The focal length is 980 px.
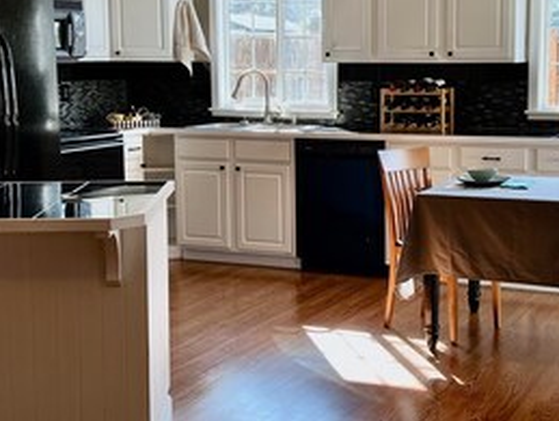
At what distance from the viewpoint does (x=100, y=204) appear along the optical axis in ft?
10.7

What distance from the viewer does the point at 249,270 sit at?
6396mm

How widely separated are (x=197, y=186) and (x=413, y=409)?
3039 mm

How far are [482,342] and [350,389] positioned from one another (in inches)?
36.7

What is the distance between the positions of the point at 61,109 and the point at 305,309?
250 cm

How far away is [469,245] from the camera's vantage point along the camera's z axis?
4254mm

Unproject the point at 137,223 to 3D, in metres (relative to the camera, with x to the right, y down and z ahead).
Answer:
(-0.45, 0.04, 3.15)

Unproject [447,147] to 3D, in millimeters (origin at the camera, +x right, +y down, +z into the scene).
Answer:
(1013, -377, 5830)

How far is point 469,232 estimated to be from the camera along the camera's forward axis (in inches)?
167

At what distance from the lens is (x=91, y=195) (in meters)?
3.46

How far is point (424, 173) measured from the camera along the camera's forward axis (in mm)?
5138

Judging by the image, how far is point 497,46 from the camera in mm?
5888

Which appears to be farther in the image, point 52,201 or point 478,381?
point 478,381

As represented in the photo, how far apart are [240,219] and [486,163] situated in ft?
5.51

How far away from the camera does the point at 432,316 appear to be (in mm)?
4533

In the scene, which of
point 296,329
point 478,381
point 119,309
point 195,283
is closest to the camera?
point 119,309

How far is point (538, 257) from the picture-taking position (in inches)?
162

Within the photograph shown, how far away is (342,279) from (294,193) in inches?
25.1

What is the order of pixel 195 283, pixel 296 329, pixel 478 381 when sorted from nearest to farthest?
1. pixel 478 381
2. pixel 296 329
3. pixel 195 283

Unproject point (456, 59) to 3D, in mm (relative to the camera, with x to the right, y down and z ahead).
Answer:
(1110, -947, 6050)

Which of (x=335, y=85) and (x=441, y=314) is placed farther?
(x=335, y=85)

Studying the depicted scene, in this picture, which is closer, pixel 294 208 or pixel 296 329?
pixel 296 329

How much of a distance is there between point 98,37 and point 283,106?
1.36 m
